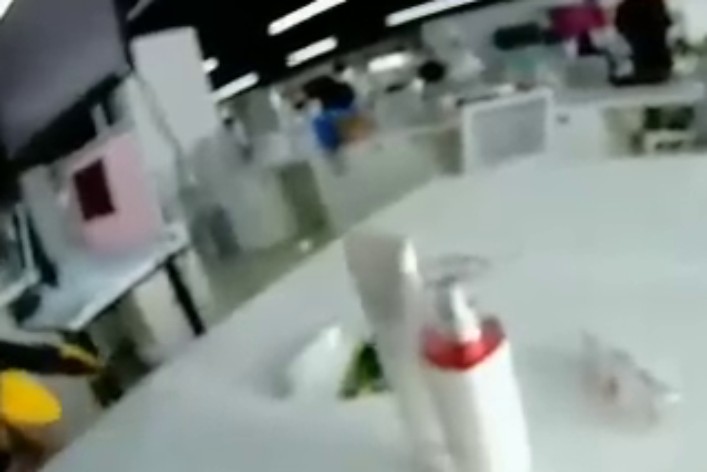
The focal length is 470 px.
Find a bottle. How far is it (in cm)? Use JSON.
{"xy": [473, 380], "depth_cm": 24.4}
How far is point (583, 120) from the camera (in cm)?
220.2
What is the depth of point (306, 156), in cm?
314.2
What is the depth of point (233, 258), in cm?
397.1
